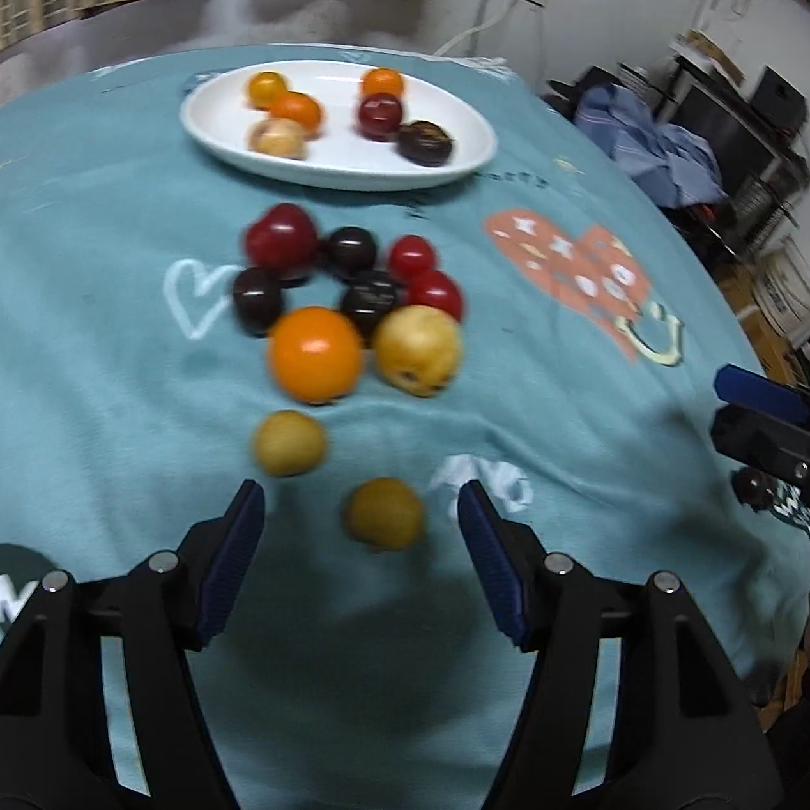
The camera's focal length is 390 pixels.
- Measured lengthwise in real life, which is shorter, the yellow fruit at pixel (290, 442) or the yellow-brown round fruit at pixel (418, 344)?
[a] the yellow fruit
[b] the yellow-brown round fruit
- [a]
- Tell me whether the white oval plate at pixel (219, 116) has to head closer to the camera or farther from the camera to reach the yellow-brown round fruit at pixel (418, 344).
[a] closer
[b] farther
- [a]
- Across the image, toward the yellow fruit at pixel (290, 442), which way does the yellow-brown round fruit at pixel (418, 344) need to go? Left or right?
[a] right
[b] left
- [b]
